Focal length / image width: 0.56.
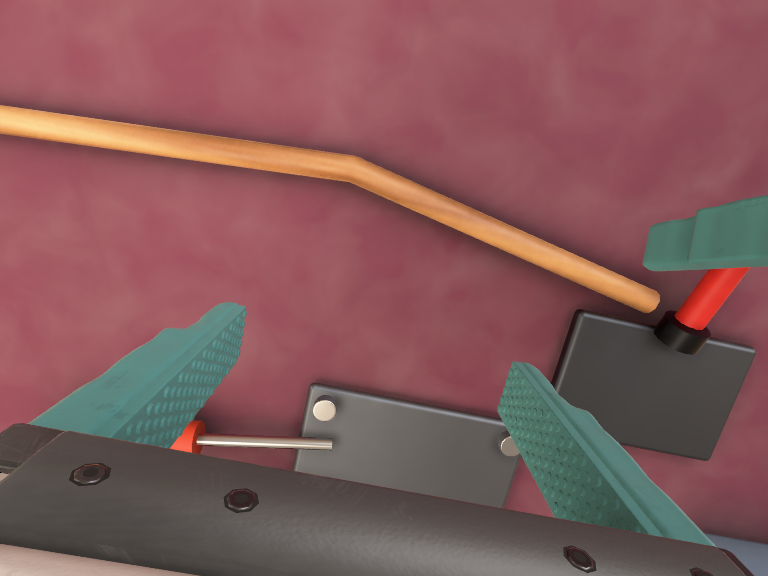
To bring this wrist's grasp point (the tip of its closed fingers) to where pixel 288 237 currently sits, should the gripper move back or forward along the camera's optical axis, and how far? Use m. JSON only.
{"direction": "forward", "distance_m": 0.101}

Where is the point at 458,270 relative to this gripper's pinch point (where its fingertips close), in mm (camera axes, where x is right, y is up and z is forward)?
(53, 42, 109)

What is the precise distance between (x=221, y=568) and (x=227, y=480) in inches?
0.57

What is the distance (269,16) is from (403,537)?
0.282m

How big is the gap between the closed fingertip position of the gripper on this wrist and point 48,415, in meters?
0.116

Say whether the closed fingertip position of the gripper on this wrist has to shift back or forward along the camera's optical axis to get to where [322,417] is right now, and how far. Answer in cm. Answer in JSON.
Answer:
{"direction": "forward", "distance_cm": 11.3}

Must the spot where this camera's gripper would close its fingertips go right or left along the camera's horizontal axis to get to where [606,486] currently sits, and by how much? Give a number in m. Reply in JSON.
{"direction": "right", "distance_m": 0.058}

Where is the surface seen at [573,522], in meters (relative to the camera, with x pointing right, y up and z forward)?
(0.032, -0.039, 0.074)

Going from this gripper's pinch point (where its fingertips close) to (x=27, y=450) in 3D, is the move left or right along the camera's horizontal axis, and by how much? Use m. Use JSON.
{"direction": "left", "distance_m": 0.057}

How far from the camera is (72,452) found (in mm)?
64

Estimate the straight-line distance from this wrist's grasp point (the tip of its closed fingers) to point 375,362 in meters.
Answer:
0.125

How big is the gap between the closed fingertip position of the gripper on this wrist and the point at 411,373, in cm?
13.1

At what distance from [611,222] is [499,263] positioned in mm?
77

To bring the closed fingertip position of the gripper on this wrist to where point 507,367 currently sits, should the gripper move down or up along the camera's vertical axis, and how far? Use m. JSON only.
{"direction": "down", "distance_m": 0.026}

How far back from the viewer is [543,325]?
303mm

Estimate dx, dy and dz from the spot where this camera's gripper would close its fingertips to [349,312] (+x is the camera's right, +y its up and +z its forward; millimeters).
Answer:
(-20, 14, 114)

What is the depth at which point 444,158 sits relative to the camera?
0.276m

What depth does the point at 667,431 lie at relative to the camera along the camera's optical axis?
312 millimetres

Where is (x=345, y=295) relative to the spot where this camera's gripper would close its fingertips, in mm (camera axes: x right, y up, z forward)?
(-23, 25, 111)

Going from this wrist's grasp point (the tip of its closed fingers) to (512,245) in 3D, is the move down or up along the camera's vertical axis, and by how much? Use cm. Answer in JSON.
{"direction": "up", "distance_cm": 5.6}
